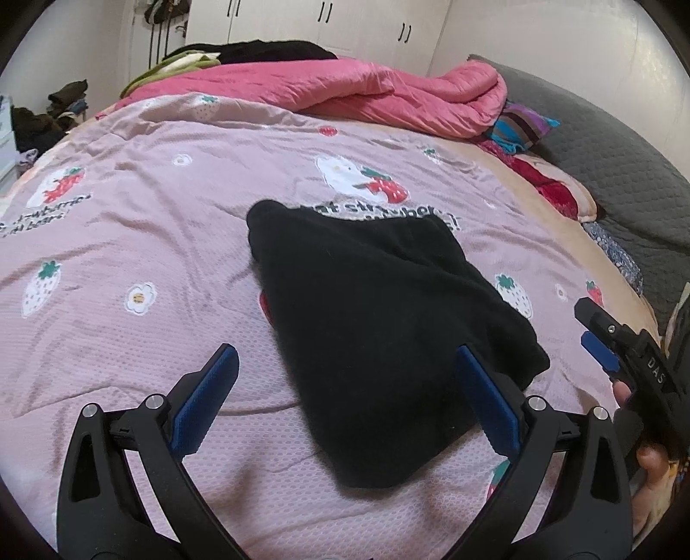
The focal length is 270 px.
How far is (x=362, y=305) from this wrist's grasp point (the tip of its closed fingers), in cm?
4.5

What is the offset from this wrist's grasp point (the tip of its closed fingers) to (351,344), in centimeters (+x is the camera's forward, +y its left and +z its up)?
(2.0, -0.4, -0.6)

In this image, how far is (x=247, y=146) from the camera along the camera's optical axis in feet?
1.34

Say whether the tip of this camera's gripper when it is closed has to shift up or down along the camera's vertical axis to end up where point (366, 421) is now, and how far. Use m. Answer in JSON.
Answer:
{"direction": "down", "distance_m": 0.040}

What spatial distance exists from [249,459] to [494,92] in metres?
1.70

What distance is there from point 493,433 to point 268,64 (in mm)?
908

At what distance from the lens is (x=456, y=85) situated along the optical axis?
1.01 metres

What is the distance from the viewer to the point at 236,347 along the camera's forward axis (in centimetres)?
18.8

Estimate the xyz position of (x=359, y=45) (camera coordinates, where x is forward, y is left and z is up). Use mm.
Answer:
(1796, -138, 2137)

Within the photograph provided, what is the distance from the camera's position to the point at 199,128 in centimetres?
40.3

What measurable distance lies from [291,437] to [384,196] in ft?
1.13

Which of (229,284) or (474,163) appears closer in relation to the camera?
(229,284)

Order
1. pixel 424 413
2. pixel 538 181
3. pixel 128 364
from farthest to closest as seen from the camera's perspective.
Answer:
pixel 538 181
pixel 128 364
pixel 424 413

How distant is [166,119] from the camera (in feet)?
1.27

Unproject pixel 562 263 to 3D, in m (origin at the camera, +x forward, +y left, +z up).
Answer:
(0.396, -0.430, 0.022)

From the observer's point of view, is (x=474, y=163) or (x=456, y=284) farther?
(x=474, y=163)

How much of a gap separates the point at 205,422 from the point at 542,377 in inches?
11.79

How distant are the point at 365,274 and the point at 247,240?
145 mm

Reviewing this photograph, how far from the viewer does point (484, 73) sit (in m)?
1.00

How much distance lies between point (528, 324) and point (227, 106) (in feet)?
2.08

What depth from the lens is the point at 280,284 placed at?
7.39 inches

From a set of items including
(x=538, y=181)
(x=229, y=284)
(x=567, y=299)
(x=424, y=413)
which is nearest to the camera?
(x=424, y=413)

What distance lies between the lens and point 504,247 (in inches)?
14.67

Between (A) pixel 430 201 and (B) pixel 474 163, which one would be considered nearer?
(A) pixel 430 201

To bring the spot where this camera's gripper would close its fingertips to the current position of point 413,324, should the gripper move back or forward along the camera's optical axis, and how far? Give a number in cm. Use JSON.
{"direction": "forward", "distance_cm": 3.4}

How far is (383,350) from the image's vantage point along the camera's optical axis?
145mm

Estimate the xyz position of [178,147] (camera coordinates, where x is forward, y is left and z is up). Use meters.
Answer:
(0.353, 0.286, 0.218)
